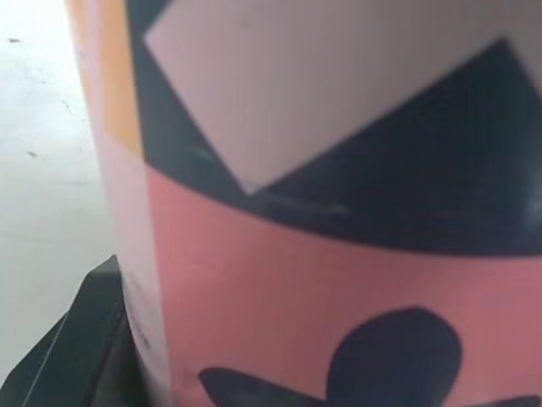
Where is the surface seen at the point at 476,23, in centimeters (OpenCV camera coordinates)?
(1.5, -1.3, 3.9)

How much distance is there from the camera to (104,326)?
63 mm

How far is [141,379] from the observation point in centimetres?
6.6

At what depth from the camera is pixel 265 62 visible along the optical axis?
4.2 centimetres

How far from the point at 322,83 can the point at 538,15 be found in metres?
0.016

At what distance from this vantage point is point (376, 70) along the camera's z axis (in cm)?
4.0

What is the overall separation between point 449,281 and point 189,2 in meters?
0.033

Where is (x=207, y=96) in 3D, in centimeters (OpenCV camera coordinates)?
(-0.5, -0.9, 4.5)

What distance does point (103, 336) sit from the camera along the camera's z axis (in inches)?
2.44

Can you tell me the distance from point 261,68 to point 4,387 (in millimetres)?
45

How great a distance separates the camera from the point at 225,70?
4.3 centimetres

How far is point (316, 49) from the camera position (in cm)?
4.0

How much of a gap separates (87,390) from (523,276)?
0.046 m

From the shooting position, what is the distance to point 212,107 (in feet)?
0.147

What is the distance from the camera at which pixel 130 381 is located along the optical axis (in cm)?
6.4

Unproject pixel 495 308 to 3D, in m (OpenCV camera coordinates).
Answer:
(0.022, 0.010, 0.051)
